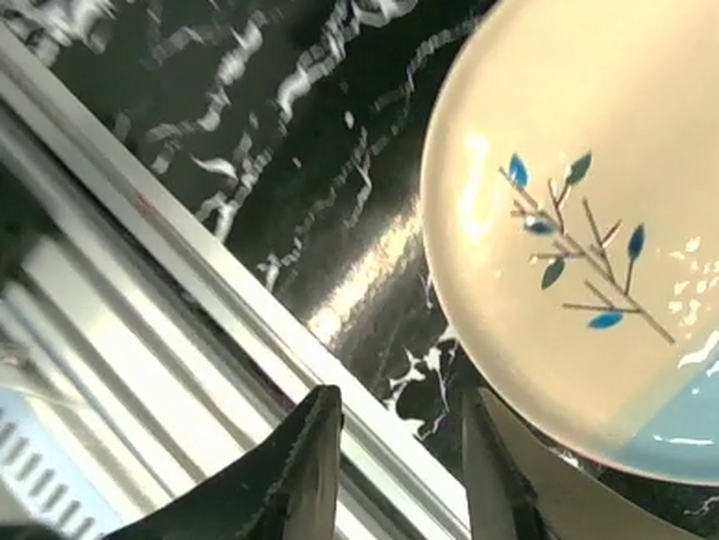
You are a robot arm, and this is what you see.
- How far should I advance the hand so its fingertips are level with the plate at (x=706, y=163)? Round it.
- approximately 5 inches
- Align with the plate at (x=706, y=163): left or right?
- right
